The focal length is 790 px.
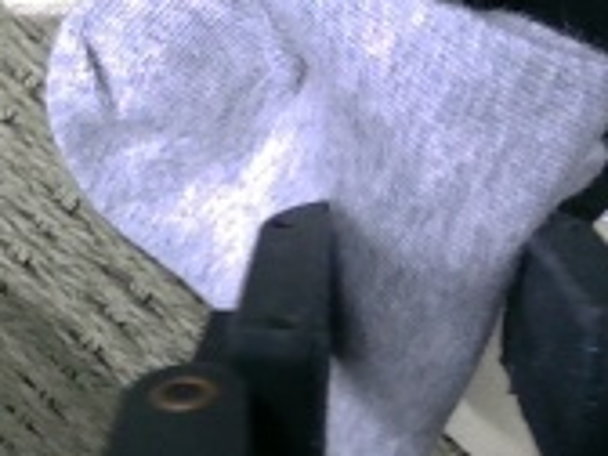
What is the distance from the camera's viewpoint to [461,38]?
0.073 meters

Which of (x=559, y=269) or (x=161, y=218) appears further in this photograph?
(x=161, y=218)

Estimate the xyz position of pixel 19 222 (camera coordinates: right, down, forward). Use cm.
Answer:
(-6.6, -0.1, 18.7)

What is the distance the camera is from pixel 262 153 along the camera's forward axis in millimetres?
102

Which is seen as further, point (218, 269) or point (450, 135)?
point (218, 269)

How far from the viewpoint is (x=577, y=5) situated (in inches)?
5.28

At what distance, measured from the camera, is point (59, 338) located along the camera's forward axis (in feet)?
0.619

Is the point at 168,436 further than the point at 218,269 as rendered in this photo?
No

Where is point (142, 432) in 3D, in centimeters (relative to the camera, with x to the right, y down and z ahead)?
(-1.3, 1.7, 6.5)

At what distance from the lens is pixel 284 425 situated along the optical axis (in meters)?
0.073

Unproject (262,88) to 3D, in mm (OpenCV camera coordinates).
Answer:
(-5, -17, 95)

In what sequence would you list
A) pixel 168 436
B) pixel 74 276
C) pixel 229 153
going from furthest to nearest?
pixel 74 276, pixel 229 153, pixel 168 436

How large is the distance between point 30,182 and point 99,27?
0.088 metres

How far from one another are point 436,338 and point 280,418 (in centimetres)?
2.2

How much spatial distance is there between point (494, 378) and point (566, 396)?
0.082 metres

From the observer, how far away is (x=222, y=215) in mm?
116

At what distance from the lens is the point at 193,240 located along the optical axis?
0.120m

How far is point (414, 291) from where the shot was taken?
0.279 feet

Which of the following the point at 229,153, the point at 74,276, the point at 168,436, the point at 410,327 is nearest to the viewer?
the point at 168,436

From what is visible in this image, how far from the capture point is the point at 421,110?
7.8cm

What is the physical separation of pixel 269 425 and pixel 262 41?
1.71 inches
